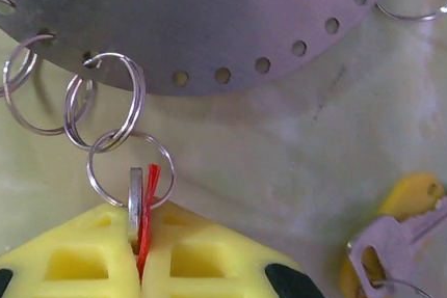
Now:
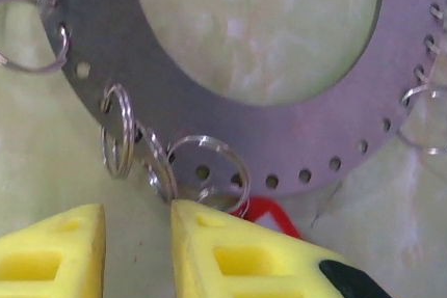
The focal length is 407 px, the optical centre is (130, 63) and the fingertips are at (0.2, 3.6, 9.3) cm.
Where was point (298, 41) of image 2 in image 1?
out of view
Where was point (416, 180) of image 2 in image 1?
[429, 44]
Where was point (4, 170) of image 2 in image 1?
out of view
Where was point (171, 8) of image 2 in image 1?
out of view
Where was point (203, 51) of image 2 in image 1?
out of view
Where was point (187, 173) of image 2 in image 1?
[163, 84]
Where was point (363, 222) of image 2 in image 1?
[372, 102]
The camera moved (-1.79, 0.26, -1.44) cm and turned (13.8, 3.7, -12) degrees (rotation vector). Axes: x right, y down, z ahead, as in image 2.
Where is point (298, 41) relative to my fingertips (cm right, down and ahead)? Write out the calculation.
Match in image 1: out of view, so can't triangulate
Depth: about 12.8 cm
Right of the camera = (x - centre x) * depth / focal length = (298 - 130) * 12.8 / 407 = 5.3 cm
Down from the camera = (y - centre y) * depth / focal length = (41 - 63) * 12.8 / 407 = -0.7 cm
From the fingertips = (right, down, depth) - fingertips = (5.3, -0.7, 12.8) - (0.2, 3.6, 9.3) = (5.1, -4.3, 3.5) cm
Between the fingers? no
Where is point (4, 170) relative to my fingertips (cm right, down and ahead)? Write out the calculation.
Match in image 1: out of view, so can't triangulate
Depth: about 10.3 cm
Right of the camera = (x - centre x) * depth / focal length = (4 - 130) * 10.3 / 407 = -3.2 cm
Down from the camera = (y - centre y) * depth / focal length = (170 - 63) * 10.3 / 407 = 2.7 cm
From the fingertips = (right, down, depth) - fingertips = (-3.2, 2.7, 10.3) - (0.2, 3.6, 9.3) = (-3.4, -0.9, 1.0) cm
Between the fingers? maybe
